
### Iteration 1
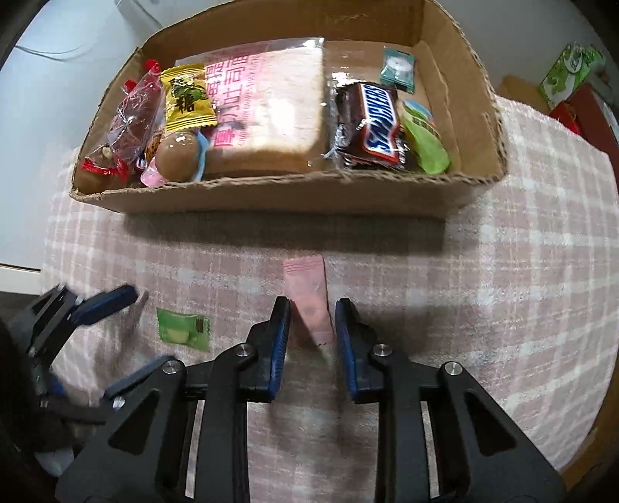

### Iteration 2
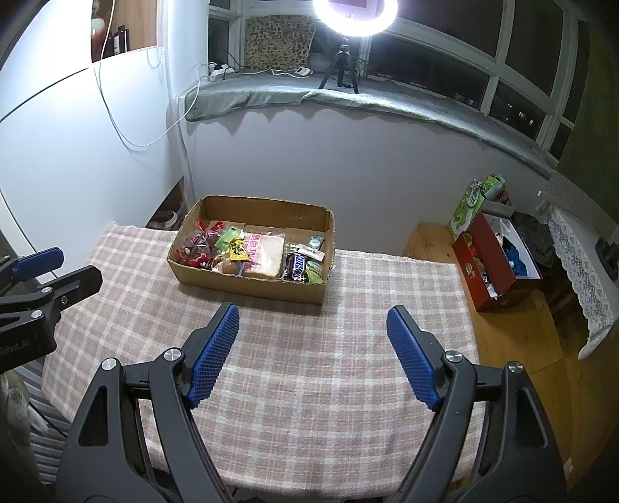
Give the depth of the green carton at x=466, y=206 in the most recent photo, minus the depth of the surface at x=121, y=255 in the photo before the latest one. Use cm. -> 62.3 centimeters
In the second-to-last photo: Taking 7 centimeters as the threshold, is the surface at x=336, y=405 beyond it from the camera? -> yes
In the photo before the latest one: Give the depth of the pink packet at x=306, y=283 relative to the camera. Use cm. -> ~13.1 centimeters
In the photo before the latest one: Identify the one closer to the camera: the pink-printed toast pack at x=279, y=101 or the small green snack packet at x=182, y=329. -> the pink-printed toast pack
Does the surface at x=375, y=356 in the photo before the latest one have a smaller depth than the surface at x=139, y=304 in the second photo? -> yes
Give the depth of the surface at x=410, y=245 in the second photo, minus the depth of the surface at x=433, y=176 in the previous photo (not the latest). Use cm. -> 91.1 centimeters
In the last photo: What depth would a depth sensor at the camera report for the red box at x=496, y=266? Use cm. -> ~59.9 centimeters
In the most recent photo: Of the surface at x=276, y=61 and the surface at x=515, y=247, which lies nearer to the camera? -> the surface at x=515, y=247
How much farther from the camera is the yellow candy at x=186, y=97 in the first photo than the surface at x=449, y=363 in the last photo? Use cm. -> 3.1 centimeters
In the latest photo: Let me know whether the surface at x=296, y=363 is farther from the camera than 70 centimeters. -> no
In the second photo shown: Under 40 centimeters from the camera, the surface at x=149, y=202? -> no
